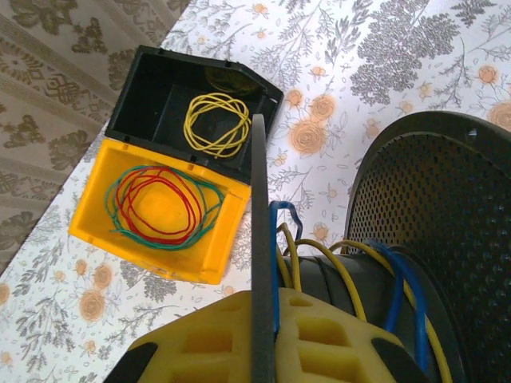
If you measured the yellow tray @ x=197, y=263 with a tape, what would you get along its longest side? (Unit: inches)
7.2 inches.
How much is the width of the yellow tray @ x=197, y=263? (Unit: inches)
4.7 inches.
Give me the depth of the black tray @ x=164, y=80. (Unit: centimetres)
42.4 centimetres.
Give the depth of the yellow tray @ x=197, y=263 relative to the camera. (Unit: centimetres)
37.8 centimetres.
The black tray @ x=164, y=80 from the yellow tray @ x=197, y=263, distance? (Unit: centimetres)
25.1 centimetres.
